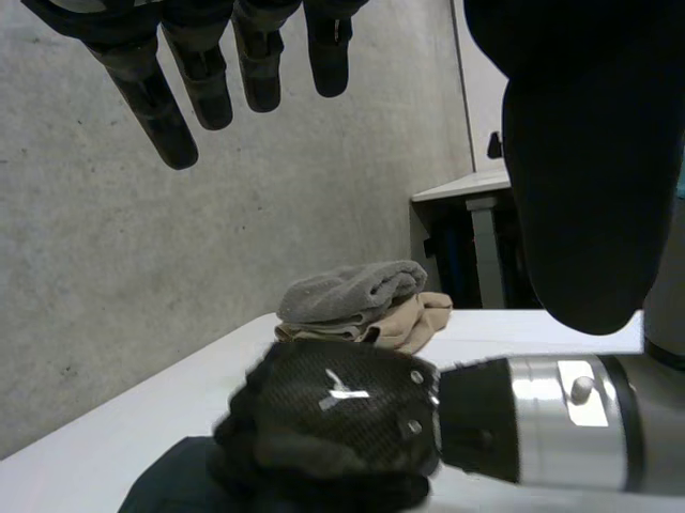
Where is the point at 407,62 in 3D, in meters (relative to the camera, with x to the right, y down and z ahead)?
(0.283, -0.881, 1.859)

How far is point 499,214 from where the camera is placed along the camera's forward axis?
174.3 cm

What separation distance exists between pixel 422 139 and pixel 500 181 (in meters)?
0.474

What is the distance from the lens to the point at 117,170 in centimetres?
71.8

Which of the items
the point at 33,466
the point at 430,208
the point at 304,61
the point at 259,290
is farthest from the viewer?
the point at 430,208

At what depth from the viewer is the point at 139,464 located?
47.5 cm

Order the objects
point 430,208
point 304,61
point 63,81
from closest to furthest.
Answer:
point 63,81 < point 304,61 < point 430,208

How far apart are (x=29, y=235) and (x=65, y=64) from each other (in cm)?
28.1

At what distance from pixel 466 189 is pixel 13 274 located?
1.471 m

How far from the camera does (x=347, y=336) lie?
1.967ft

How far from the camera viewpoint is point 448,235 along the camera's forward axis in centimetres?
196.7

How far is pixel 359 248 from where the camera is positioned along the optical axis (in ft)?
4.619

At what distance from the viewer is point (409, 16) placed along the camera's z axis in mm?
1918

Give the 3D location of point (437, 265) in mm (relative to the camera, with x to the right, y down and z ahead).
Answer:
(452, 26, 2032)

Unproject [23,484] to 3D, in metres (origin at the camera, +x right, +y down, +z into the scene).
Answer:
(-0.375, 0.263, 0.488)

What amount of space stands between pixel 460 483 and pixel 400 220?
1406mm

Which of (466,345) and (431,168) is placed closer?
(466,345)

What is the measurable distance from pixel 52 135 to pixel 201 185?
282 millimetres

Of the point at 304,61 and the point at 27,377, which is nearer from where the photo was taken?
the point at 27,377

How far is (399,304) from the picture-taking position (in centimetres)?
63.1

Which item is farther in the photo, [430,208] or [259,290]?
[430,208]

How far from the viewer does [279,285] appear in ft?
3.478

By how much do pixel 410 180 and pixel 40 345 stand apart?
4.913 ft
